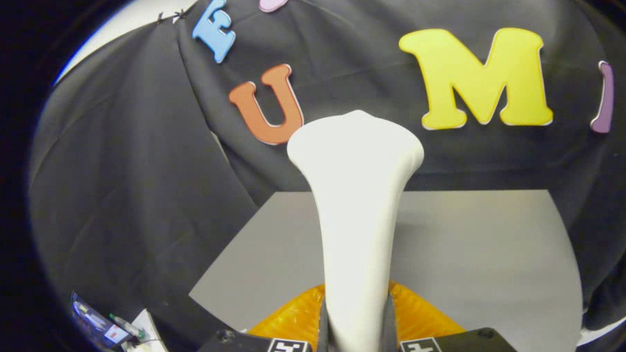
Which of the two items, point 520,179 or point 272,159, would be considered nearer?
point 520,179

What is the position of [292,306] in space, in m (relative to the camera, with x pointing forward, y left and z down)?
(0.101, 0.015, 0.080)

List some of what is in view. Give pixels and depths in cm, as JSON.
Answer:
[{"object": "grey table", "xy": [485, 253], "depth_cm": 18.0}]

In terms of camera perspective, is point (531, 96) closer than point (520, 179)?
Yes

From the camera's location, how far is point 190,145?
0.79 meters

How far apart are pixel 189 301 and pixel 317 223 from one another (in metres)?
0.79

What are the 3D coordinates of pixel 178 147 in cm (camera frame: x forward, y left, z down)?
(74.9, 54.0, -13.9)

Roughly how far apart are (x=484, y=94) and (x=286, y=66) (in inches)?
22.28

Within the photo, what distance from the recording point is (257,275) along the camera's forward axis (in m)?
0.28

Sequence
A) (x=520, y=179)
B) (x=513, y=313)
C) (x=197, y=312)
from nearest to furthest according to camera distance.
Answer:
(x=513, y=313), (x=520, y=179), (x=197, y=312)

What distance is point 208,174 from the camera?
855 mm

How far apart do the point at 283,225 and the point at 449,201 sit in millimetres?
280

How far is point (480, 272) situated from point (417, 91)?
0.52 metres

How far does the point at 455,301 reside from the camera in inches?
5.78

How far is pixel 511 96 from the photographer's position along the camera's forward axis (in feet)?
1.12

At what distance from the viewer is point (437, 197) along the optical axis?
30.7 centimetres

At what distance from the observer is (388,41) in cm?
44.3

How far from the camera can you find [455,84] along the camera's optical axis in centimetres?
42.0
